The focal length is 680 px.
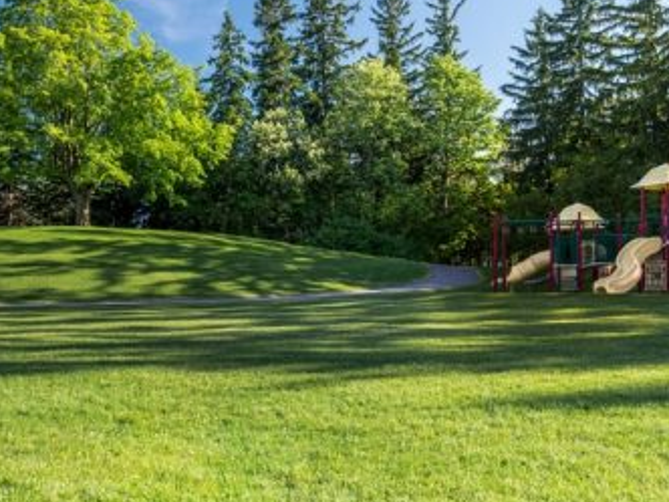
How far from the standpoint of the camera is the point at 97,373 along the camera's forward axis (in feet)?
21.3

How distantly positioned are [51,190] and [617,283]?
39.0 metres

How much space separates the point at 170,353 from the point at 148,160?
96.6 feet

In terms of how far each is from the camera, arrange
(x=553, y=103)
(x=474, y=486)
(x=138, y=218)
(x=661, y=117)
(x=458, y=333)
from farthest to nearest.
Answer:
(x=138, y=218)
(x=553, y=103)
(x=661, y=117)
(x=458, y=333)
(x=474, y=486)

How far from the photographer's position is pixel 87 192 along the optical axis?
36551mm

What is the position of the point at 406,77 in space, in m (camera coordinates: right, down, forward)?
(4.89, -12.45, 50.92)

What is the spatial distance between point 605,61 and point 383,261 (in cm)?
1724

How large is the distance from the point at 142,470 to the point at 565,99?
41.1 meters

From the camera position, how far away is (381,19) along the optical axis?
5463 centimetres

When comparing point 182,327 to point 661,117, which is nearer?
point 182,327

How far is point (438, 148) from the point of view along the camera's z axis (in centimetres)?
4457

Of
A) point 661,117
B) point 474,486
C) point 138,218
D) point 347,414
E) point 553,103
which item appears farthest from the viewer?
point 138,218

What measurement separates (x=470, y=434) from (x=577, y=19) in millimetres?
41279

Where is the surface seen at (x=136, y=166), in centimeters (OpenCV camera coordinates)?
(-1112, -472, 3715)

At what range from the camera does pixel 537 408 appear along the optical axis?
511 centimetres

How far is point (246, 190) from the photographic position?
43749 mm

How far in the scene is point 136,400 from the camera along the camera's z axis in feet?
17.5

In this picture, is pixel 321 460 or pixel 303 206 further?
pixel 303 206

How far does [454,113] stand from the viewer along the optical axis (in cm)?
4432

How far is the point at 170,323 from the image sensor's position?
12.1m

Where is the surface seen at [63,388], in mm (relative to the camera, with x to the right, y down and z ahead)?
(-2403, 1212, 5761)

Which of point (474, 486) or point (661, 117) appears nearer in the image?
point (474, 486)

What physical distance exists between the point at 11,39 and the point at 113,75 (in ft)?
17.2
